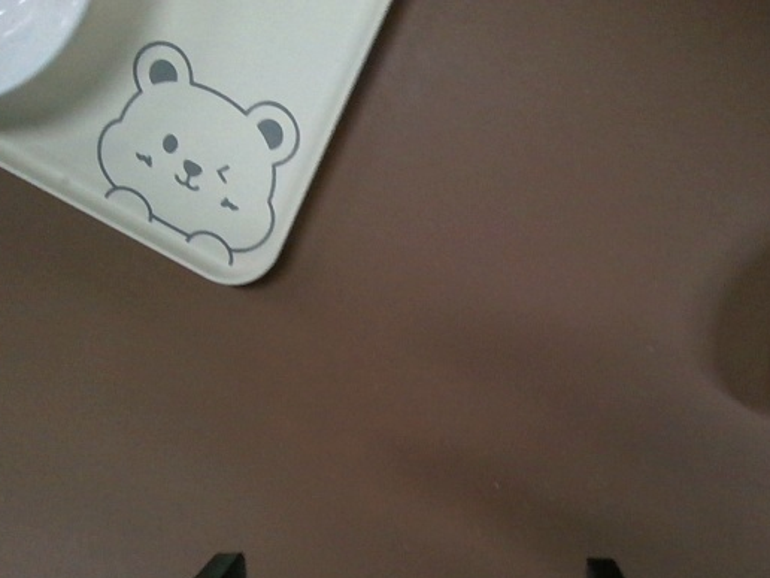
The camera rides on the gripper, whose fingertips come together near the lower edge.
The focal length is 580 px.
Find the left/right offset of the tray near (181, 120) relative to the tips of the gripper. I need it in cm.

left 15.2 centimeters

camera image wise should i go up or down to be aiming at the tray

up

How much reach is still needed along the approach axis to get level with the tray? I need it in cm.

19.9 centimeters

